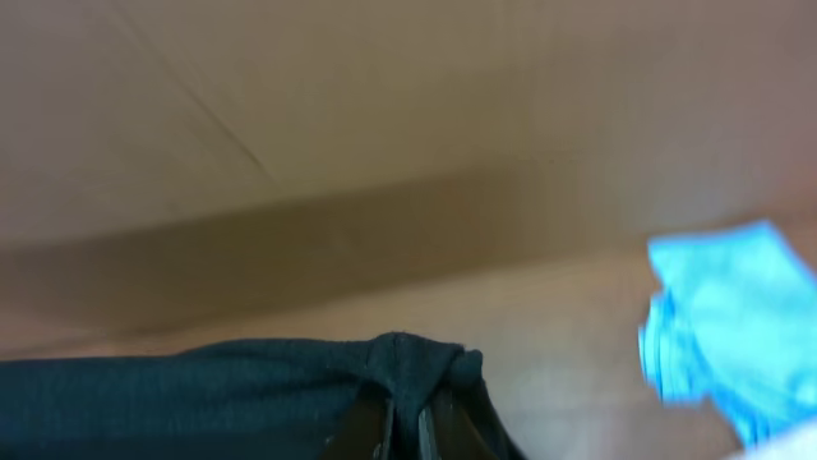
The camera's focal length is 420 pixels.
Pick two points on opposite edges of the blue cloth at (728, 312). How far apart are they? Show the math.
Actual size ≈ 19.4 cm
Edge pixels: (728, 231), (728, 418)
Size in pixels = 418 - 231 = 187 px
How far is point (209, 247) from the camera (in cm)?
42.5
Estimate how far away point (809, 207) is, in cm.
44.3
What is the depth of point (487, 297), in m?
0.50
